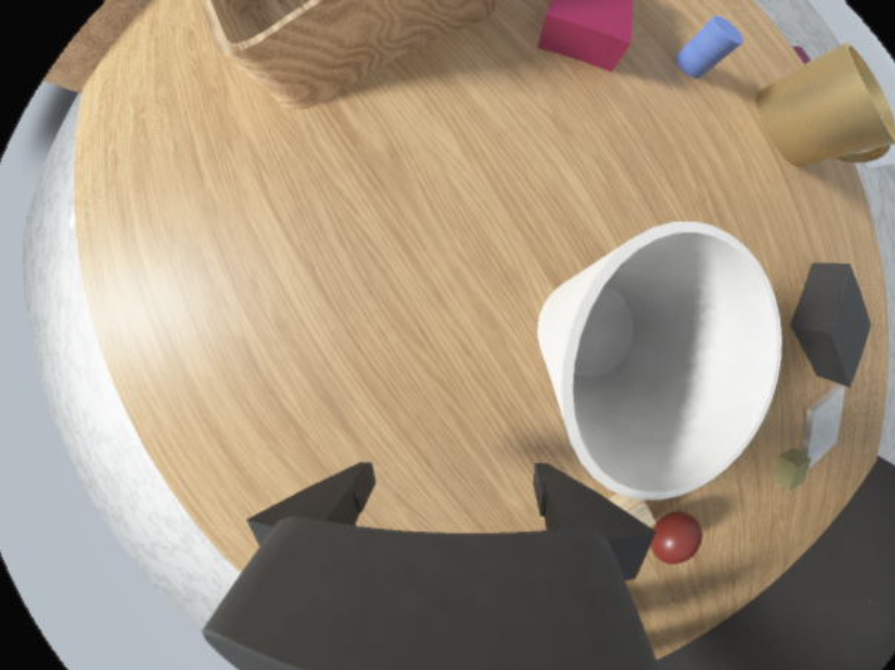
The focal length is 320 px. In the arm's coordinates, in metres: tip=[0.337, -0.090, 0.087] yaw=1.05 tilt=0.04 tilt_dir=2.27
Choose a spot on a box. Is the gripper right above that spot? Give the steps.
Box: pixel (821, 322)
Going straight down, the gripper lands at: (457, 437)
Offset right in the image ~ 0.272 m
Offset up in the image ~ 0.076 m
Image right, in the arm's axes = (cos(yaw), sin(yaw)) = (cos(1.05), sin(1.05)) = (0.498, 0.867)
Image up, in the arm's axes = (-sin(yaw), cos(yaw)) = (-0.867, 0.498)
Move = offset right * image right + offset up * image up = 0.272 * (0.498, 0.867) + 0.076 * (-0.867, 0.498) = (0.070, 0.274) m
New position = tip + move = (0.337, -0.090) + (0.070, 0.274) = (0.407, 0.184) m
Distance to move = sqrt(0.070**2 + 0.274**2) = 0.283 m
Lined up (within 0.02 m)? 0.283 >= 0.02, so no
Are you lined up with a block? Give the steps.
Block: pixel (588, 30)
Going straight down, the gripper lands at: (457, 437)
Offset right in the image ~ 0.081 m
Offset up in the image ~ 0.245 m
Image right, in the arm's axes = (cos(yaw), sin(yaw)) = (cos(1.05), sin(1.05)) = (0.498, 0.867)
Image up, in the arm's axes = (-sin(yaw), cos(yaw)) = (-0.867, 0.498)
Move = offset right * image right + offset up * image up = 0.081 * (0.498, 0.867) + 0.245 * (-0.867, 0.498) = (-0.172, 0.192) m
New position = tip + move = (0.337, -0.090) + (-0.172, 0.192) = (0.165, 0.102) m
Distance to move = sqrt((-0.172)**2 + 0.192**2) = 0.258 m
Lined up (within 0.02 m)? 0.258 >= 0.02, so no
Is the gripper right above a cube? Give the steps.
Cube: pixel (791, 469)
Going straight down, the gripper lands at: (457, 437)
Offset right in the image ~ 0.299 m
Offset up in the image ~ -0.058 m
Image right, in the arm's axes = (cos(yaw), sin(yaw)) = (cos(1.05), sin(1.05)) = (0.498, 0.867)
Image up, in the arm's axes = (-sin(yaw), cos(yaw)) = (-0.867, 0.498)
Move = offset right * image right + offset up * image up = 0.299 * (0.498, 0.867) + (-0.058) * (-0.867, 0.498) = (0.199, 0.230) m
New position = tip + move = (0.337, -0.090) + (0.199, 0.230) = (0.536, 0.140) m
Distance to move = sqrt(0.199**2 + 0.230**2) = 0.304 m
Lined up (within 0.02 m)? 0.304 >= 0.02, so no
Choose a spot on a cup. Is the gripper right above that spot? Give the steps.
Cup: pixel (663, 358)
Going straight down, the gripper lands at: (457, 437)
Offset right in the image ~ 0.105 m
Offset up in the image ~ 0.054 m
Image right, in the arm's axes = (cos(yaw), sin(yaw)) = (cos(1.05), sin(1.05)) = (0.498, 0.867)
Image up, in the arm's axes = (-sin(yaw), cos(yaw)) = (-0.867, 0.498)
Move = offset right * image right + offset up * image up = 0.105 * (0.498, 0.867) + 0.054 * (-0.867, 0.498) = (0.005, 0.118) m
New position = tip + move = (0.337, -0.090) + (0.005, 0.118) = (0.342, 0.028) m
Distance to move = sqrt(0.005**2 + 0.118**2) = 0.118 m
Lined up (within 0.02 m)? 0.118 >= 0.02, so no
